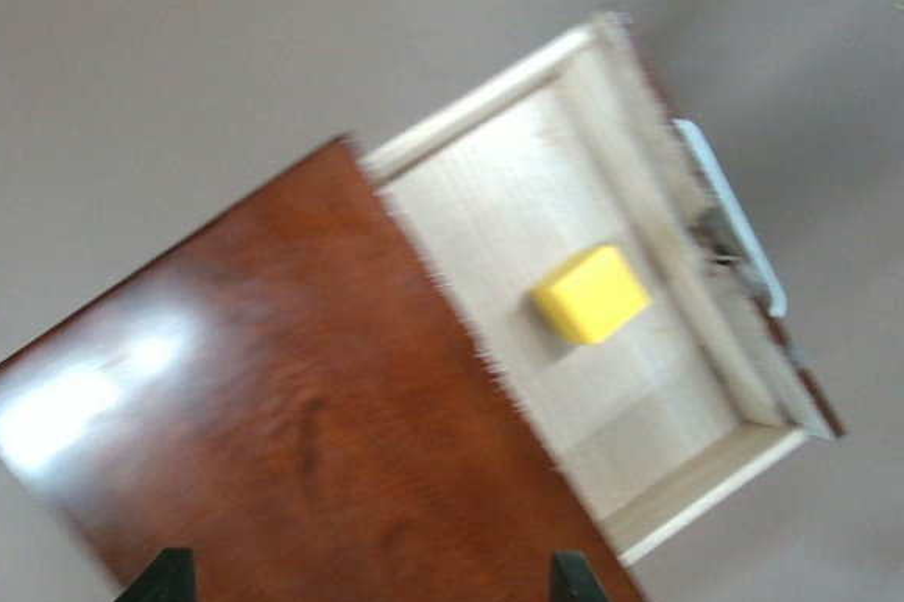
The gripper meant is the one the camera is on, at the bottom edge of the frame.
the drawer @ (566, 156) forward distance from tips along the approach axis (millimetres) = 305
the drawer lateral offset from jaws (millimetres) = 127 right
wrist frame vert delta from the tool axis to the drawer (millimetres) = 184 up
